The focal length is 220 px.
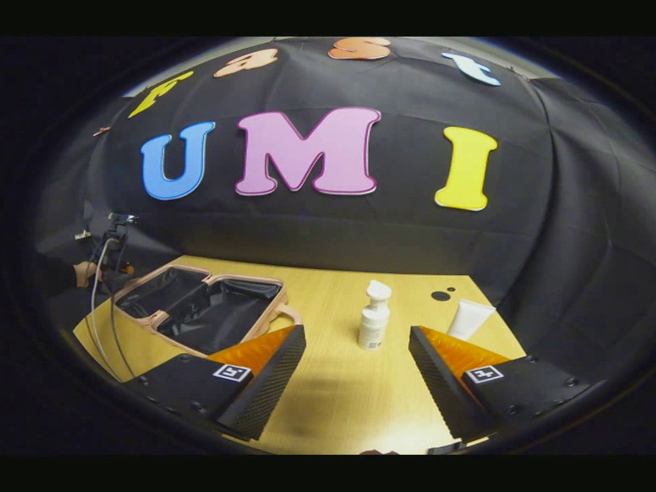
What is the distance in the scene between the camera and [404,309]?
47.7cm

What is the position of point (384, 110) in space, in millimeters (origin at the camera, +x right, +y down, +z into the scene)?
(128, -392, 440)

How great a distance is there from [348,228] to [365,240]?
0.06m

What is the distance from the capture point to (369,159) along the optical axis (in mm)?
496

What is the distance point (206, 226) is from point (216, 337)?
41.3 centimetres

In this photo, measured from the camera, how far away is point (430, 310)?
0.46 m

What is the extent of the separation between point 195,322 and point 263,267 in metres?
0.32

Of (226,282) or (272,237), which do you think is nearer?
(226,282)

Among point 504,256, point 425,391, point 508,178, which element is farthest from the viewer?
point 504,256

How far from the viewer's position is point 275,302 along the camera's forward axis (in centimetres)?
43.8

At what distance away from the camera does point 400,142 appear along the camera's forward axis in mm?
468

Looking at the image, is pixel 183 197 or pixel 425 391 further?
pixel 183 197

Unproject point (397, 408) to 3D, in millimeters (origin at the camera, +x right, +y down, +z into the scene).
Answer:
(94, 277, 229)

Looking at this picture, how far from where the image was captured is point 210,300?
0.49m

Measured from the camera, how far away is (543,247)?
0.47 metres

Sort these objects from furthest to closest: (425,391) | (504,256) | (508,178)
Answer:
(504,256) → (508,178) → (425,391)

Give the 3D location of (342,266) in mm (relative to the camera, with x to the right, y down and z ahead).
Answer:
(43, 68, 643)

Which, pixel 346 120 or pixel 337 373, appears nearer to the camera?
pixel 337 373

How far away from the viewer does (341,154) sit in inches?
19.64

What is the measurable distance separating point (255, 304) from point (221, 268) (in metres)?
0.25

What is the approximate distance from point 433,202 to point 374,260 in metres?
0.25

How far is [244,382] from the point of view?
0.07 metres
